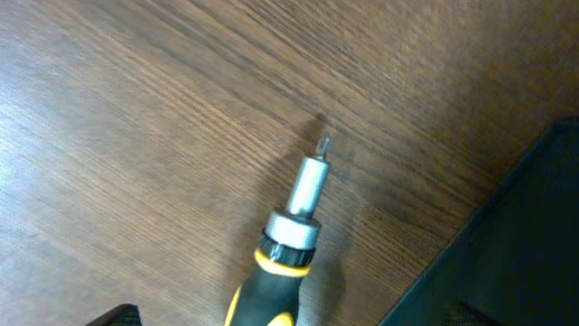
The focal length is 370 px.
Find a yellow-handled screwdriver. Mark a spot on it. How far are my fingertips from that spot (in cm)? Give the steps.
Where the fingertips would meet: pixel (290, 323), depth ~ 9.5 cm
Yellow-handled screwdriver: pixel (260, 324), depth ~ 14.9 cm
Ahead = object depth - fingertip depth = 14.9 - 9.5 = 5.4 cm
Right of the fingertips ~ -1.3 cm
Down from the fingertips ~ 2.0 cm
Total distance = sqrt(ahead**2 + right**2 + down**2) = sqrt(5.4**2 + (-1.3)**2 + 2.0**2) = 5.9 cm
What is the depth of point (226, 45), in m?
0.15
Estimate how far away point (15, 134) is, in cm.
15.3
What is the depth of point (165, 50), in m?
0.15
